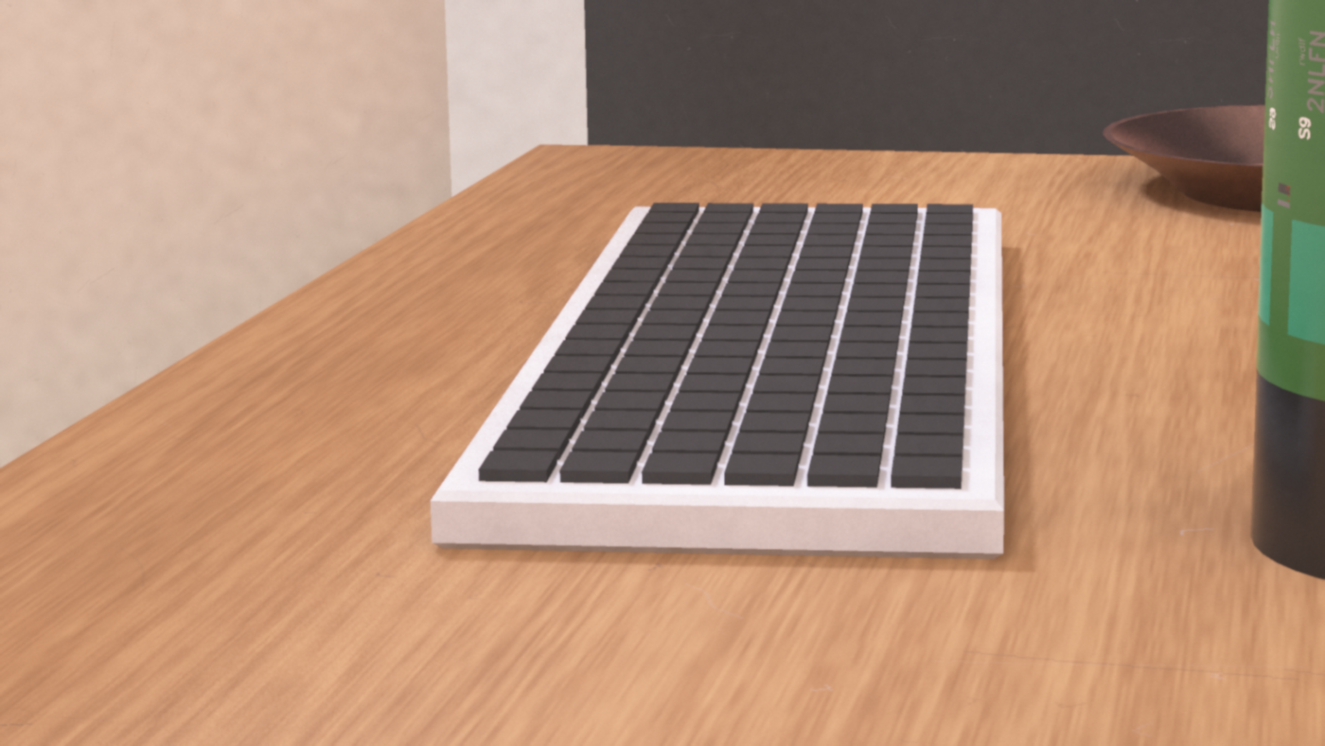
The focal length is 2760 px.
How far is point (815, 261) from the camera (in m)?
0.861
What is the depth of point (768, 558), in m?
0.624
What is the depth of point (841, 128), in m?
1.297
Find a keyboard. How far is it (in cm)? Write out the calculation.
Pixel: (757, 392)
Opposite edges: (519, 372), (1002, 381)
Size in pixels = √((1002 - 519)² + (381 - 372)²) = 483 px
Real size ≈ 12.8 cm
Distance = focal length × real size / size in pixels = 2760 × 12.8 / 483 = 73.1 cm
